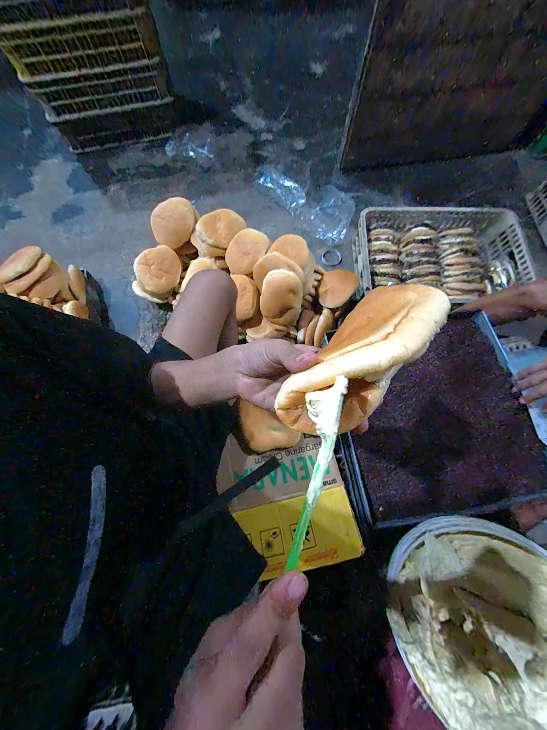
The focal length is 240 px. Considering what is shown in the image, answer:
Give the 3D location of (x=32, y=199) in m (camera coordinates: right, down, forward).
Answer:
(-1.321, -0.904, 1.332)

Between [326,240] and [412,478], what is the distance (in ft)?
3.390

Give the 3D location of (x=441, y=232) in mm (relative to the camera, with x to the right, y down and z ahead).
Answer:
(764, -604, 1110)

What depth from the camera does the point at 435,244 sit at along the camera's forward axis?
3.485 ft

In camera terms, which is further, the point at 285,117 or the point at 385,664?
the point at 285,117

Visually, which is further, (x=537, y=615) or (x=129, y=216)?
(x=129, y=216)

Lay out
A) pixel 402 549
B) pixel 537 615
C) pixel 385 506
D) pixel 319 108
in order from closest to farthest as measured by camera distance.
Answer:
pixel 537 615 < pixel 402 549 < pixel 385 506 < pixel 319 108

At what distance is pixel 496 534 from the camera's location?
17.69 inches

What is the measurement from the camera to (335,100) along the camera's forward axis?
1.074 meters

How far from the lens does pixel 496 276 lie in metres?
0.999

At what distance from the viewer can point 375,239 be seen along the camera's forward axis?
1072 mm

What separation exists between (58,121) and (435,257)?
6.756ft

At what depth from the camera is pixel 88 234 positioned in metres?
1.247

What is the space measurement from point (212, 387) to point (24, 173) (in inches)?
80.18

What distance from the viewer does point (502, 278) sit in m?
1.002

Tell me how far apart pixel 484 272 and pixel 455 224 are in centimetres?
25.9

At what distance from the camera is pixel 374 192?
4.192ft

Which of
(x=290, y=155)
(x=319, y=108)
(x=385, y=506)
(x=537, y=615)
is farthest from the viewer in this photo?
(x=290, y=155)

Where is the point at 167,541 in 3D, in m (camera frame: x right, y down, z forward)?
(-0.187, 0.312, 0.430)

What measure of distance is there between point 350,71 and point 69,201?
1.514 meters

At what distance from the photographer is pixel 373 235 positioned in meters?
1.083

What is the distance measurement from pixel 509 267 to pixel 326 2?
1.152 m

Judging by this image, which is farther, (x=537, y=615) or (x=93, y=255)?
(x=93, y=255)
